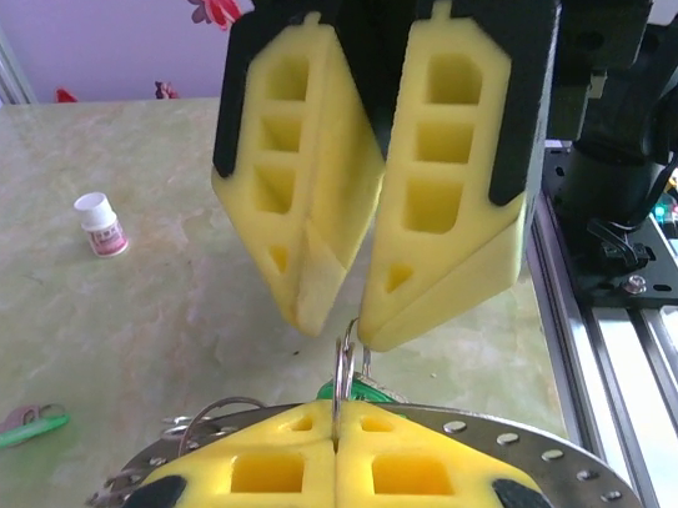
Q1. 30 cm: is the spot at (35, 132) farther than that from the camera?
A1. yes

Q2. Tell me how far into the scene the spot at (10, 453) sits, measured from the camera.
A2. 28.6 cm

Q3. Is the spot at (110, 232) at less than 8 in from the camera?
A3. no

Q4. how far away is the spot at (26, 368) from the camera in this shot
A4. 33.3 cm

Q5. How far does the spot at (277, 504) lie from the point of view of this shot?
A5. 6.0 cm

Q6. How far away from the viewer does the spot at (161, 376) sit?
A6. 32.0 cm

